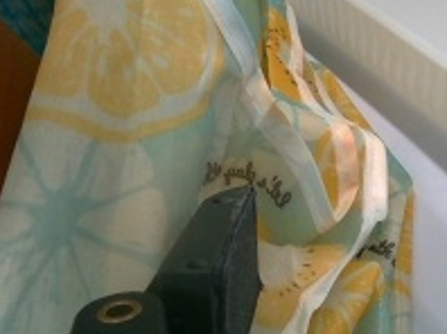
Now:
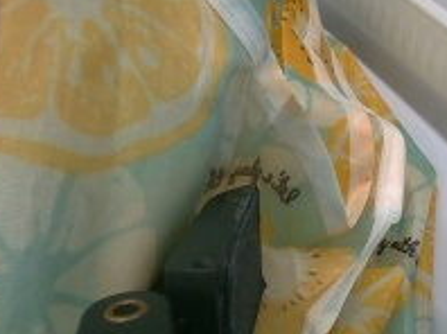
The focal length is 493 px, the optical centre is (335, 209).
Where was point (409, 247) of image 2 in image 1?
[385, 249]
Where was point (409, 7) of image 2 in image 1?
[381, 30]
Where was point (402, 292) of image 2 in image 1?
[378, 283]
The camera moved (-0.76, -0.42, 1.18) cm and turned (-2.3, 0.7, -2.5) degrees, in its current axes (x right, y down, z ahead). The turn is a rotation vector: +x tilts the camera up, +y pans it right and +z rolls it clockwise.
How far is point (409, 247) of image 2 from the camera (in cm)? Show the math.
Same point in image 1: (385, 249)
Lens distortion: small
With the camera's turn undone = (385, 249) rotated by (2.3, -0.7, 2.5) degrees = (377, 231)
Parallax in x = 377 - 409 = -32 px
Pixels from centre = 377 - 335 = 42 px
Depth = (focal length * move right - pixels from centre * move ahead) / parallax = (493 * (-0.76) - 42 * 1.18) / (-32) = (-374.68 - 49.56) / (-32) = -424.24 / (-32) = 13.3 cm
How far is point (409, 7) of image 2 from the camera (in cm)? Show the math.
Same point in image 1: (381, 30)
Lens distortion: small
With the camera's turn undone = (381, 30) rotated by (2.3, -0.7, 2.5) degrees = (384, 10)
Parallax in x = 384 - 409 = -25 px
Pixels from centre = 384 - 335 = 49 px
Depth = (focal length * move right - pixels from centre * move ahead) / parallax = (493 * (-0.76) - 49 * 1.18) / (-25) = (-374.68 - 57.82) / (-25) = -432.5 / (-25) = 17.3 cm
